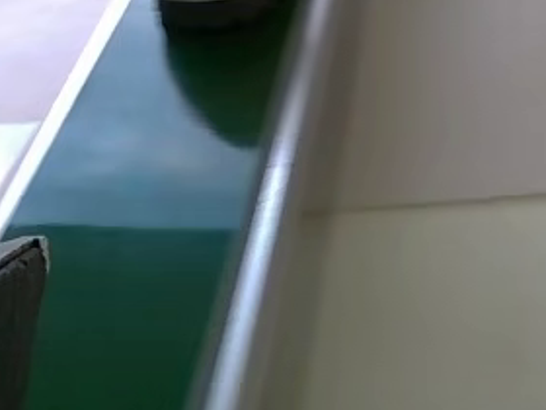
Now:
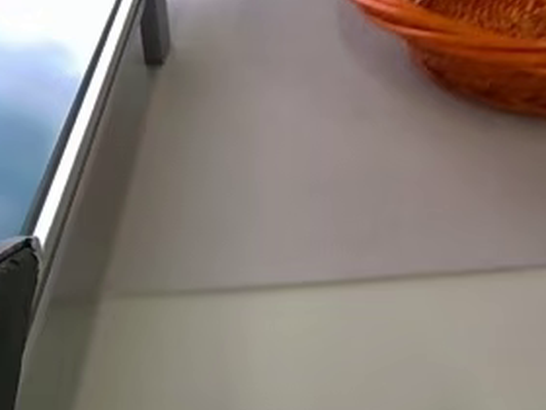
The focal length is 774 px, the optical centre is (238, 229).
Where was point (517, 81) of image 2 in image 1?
out of view
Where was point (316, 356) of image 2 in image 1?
out of view
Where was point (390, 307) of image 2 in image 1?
out of view
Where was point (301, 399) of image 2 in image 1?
out of view
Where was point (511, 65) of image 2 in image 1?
out of view
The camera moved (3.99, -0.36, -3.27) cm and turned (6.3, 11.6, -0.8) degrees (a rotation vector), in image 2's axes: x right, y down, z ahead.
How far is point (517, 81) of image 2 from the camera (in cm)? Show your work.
Match in image 1: out of view, so can't triangulate
Estimated depth ≈ 39.5 cm
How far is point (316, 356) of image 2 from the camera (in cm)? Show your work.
Match in image 1: out of view, so can't triangulate
Estimated depth ≈ 30.5 cm
